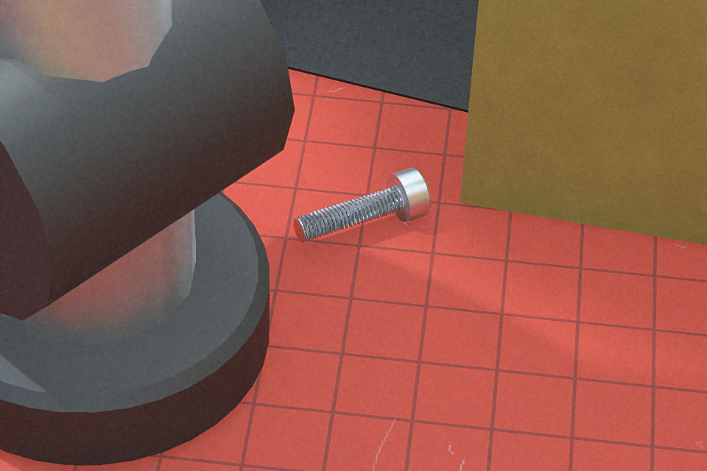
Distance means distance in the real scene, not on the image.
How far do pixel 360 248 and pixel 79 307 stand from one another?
0.136 meters

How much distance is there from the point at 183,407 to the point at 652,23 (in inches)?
8.17

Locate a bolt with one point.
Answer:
(395, 199)

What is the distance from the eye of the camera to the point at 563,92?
0.751 meters

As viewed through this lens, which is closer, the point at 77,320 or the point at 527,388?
the point at 77,320

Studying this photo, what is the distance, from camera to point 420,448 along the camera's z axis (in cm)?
71.3

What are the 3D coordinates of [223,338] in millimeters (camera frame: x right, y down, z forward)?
(-43, 34, 699)

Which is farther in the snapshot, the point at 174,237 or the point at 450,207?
the point at 450,207

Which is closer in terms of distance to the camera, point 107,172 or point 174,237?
point 107,172

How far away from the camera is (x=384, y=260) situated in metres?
0.777

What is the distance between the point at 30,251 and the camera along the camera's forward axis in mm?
627

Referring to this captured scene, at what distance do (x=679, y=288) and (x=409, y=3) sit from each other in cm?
19.0

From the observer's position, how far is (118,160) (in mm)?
626

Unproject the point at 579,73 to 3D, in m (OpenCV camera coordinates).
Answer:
(0.080, -0.057, 0.744)

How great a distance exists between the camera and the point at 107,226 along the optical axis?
24.89 inches

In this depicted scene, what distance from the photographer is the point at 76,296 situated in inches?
26.72

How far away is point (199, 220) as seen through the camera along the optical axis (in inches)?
29.10
